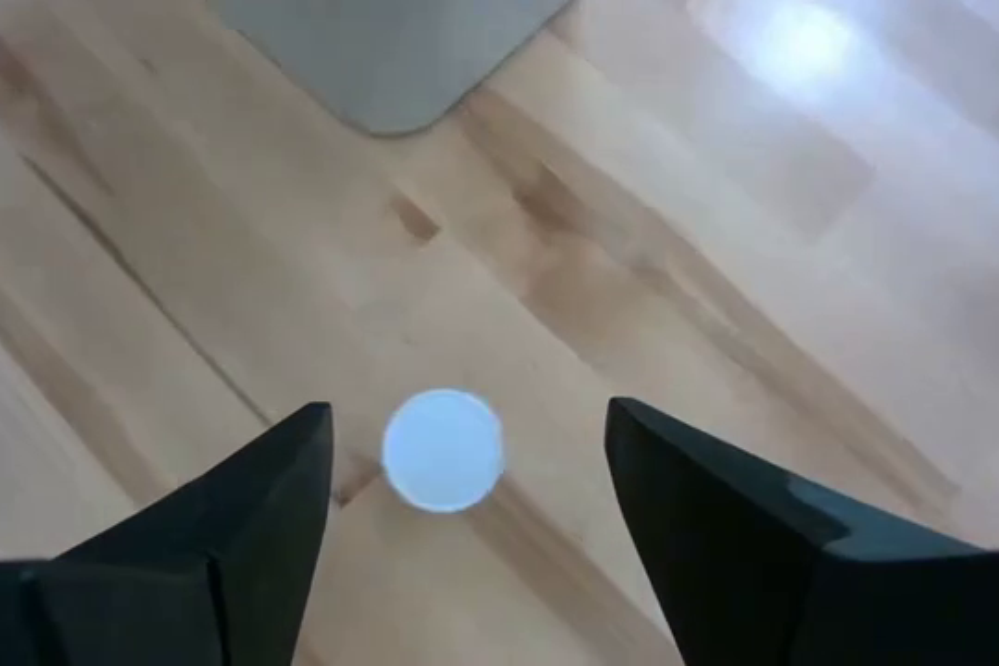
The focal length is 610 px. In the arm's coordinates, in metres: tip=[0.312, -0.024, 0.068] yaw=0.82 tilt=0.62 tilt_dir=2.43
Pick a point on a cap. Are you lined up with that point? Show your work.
Cap: at (443, 450)
Where the gripper would land, going straight down: (477, 441)
Error right in the image ≈ -0.008 m
Error up in the image ≈ -0.002 m
Image right, in the arm's axes = (cos(yaw), sin(yaw)) = (cos(0.82), sin(0.82)) = (0.682, 0.731)
Image up, in the arm's axes = (-sin(yaw), cos(yaw)) = (-0.731, 0.682)
Move = error right * image right + error up * image up = -0.008 * (0.682, 0.731) + (-0.002) * (-0.731, 0.682) = (-0.004, -0.007) m
Goal = tip + move = (0.312, -0.024) + (-0.004, -0.007) = (0.308, -0.031) m
Length of the move = sqrt((-0.004)^2 + (-0.007)^2) = 0.008 m
Lined up (within 0.02 m)? 0.008 < 0.02, so yes
